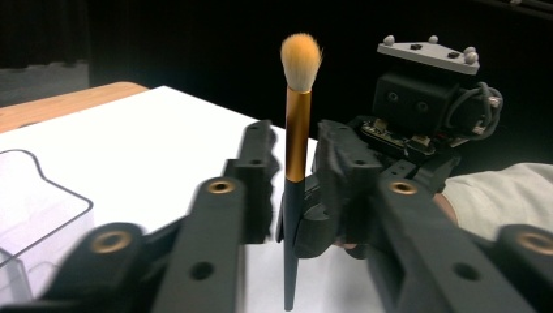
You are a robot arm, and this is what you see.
[request] The surface at column 436, row 67 vs the makeup brush located at column 298, row 131: how much deeper into the scene is the first? Give it in inches. Answer 'null' if you can't see it.
[reply] approximately 2.6 inches
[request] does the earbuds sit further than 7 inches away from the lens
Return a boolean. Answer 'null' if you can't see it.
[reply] null
